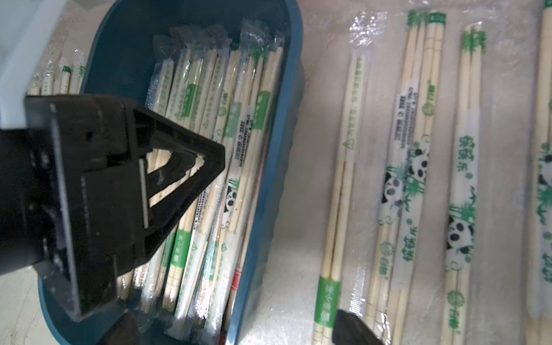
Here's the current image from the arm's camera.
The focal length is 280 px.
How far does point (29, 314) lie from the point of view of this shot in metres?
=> 0.269 m
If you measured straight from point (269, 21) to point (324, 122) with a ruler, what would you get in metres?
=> 0.076 m
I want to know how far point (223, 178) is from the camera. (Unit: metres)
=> 0.213 m
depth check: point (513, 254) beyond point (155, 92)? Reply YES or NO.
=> NO
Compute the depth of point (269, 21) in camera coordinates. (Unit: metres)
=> 0.198 m
